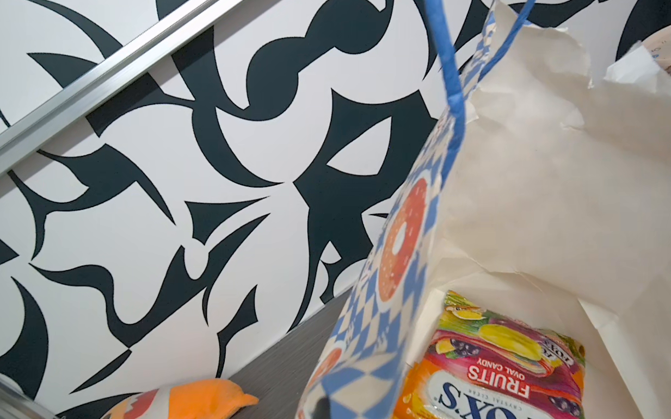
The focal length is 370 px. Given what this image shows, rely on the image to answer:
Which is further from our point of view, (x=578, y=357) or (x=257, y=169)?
(x=257, y=169)

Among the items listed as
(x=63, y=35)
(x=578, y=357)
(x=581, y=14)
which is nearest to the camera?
(x=578, y=357)

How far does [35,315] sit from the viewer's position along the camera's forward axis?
48.7 centimetres

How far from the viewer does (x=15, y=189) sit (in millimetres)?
439

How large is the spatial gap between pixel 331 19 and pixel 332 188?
0.219 metres

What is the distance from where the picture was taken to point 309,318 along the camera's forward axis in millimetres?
608

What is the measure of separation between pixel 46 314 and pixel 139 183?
21.2 cm

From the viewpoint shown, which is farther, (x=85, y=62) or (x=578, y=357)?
(x=85, y=62)

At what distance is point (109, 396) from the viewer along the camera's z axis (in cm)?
55.0

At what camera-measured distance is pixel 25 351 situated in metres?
0.497

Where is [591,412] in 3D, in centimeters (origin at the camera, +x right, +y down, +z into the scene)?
(20.2, 15.0, 28.5)

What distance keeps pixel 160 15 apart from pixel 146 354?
0.440m

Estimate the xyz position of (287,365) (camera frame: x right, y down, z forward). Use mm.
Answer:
(-67, 206, 512)

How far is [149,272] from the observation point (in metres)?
0.516

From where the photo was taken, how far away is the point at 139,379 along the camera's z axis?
55.6cm

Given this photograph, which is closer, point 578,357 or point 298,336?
point 578,357

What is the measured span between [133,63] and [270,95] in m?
0.163

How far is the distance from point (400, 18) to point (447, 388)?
447 mm

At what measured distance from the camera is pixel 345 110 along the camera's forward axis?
531 mm

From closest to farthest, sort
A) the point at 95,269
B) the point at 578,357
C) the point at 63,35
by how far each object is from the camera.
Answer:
the point at 578,357 < the point at 63,35 < the point at 95,269

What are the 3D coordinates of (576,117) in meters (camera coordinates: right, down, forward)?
(0.147, -0.052, 0.222)

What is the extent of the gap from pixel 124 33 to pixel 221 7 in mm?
117

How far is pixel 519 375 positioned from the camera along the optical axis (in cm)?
28.9
